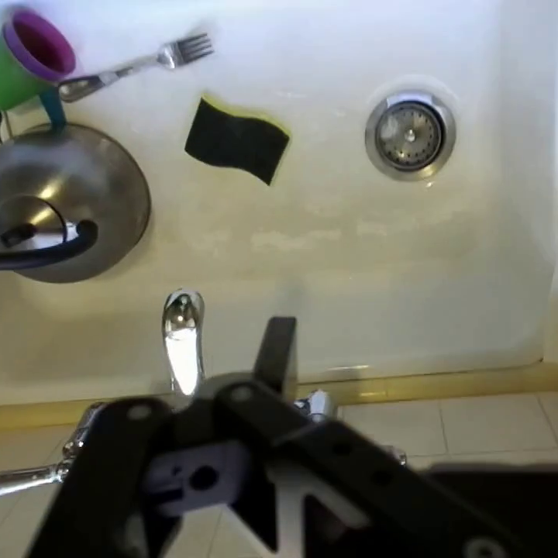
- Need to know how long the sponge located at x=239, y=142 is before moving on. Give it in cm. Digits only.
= 11.7
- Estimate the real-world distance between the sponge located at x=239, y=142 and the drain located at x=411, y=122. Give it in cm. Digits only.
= 21.4
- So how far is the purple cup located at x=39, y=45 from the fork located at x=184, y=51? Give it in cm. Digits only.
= 16.3
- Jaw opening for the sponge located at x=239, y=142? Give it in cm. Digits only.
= 6.9
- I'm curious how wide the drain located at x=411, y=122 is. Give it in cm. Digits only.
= 11.0
